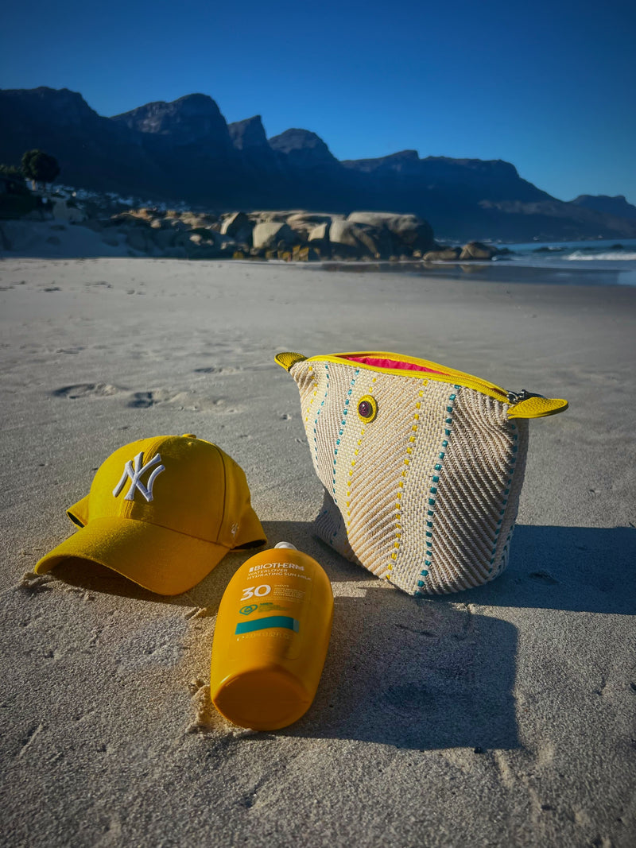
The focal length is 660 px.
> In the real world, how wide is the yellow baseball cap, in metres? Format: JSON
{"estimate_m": 0.156}
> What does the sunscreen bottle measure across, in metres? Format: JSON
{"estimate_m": 0.088}
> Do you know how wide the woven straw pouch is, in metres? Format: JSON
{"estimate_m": 0.274}
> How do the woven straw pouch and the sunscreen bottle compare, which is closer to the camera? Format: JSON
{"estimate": "sunscreen bottle"}
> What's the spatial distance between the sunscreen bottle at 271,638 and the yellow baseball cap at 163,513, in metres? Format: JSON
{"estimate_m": 0.192}
